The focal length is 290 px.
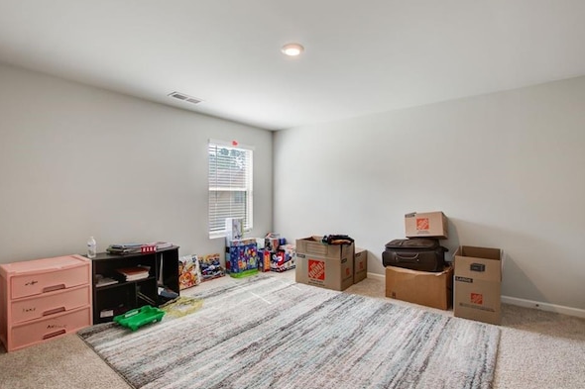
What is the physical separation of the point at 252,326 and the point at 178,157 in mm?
2468

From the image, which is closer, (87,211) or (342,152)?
(87,211)

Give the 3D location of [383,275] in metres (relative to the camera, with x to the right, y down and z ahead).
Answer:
(1.32, 1.18, 4.23)

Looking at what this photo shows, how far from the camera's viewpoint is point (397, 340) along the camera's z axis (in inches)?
97.1

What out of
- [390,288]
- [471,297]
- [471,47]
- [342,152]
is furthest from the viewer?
[342,152]

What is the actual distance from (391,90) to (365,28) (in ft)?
4.52

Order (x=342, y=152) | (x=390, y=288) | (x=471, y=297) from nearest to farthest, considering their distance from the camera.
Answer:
(x=471, y=297) → (x=390, y=288) → (x=342, y=152)

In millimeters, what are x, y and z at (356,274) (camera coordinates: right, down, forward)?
(893, 1115, 4071)

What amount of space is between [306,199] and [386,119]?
1.81 m

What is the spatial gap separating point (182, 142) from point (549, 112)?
4.36 metres

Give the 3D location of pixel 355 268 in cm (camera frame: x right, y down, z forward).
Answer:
(88, 103, 406)

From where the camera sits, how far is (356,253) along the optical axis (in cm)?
413

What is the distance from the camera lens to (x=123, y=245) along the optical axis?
321 cm

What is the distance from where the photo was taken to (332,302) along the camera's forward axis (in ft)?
11.0

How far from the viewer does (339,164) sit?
4632mm

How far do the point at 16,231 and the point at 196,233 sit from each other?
1.92 metres

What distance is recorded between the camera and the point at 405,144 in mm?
4003

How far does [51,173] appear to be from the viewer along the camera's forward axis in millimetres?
2979

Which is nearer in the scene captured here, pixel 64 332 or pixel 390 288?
pixel 64 332

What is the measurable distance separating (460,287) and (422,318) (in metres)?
0.48

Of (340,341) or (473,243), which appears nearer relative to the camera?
(340,341)

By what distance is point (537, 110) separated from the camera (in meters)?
3.10

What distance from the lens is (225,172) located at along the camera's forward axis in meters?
4.72
